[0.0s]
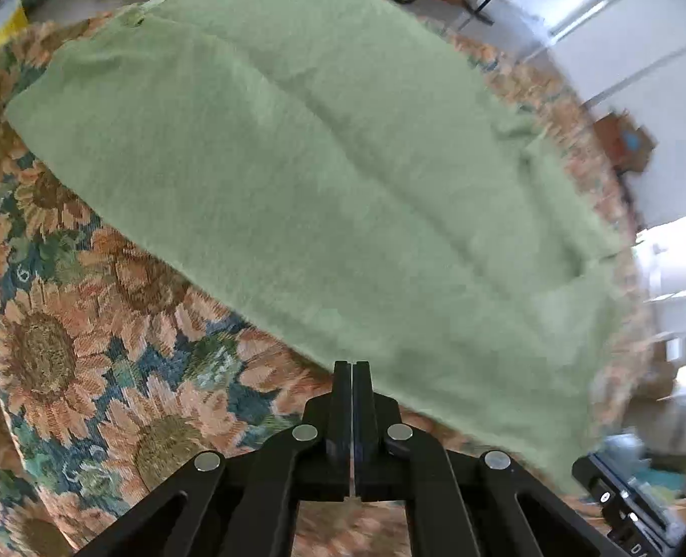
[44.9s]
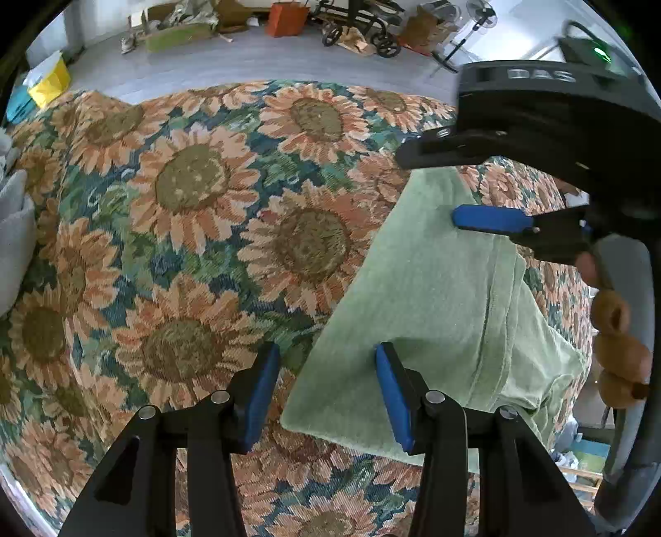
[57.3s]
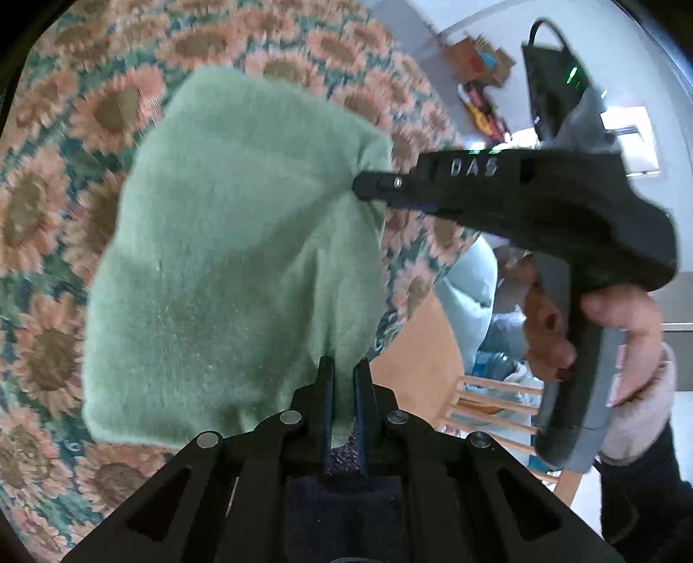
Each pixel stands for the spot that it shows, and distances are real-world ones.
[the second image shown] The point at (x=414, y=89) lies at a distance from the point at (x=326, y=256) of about 2030 millimetres.
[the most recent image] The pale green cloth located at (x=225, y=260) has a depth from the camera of 115 millimetres.
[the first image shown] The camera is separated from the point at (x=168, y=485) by 47 millimetres.
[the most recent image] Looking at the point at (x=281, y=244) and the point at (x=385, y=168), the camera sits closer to the point at (x=281, y=244).
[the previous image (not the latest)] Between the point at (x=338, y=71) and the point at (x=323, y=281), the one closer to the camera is the point at (x=323, y=281).
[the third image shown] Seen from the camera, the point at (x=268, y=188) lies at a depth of 122 millimetres.
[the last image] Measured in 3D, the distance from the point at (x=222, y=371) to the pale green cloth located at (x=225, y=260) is 53 millimetres.
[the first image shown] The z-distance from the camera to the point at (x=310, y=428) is 71 millimetres.
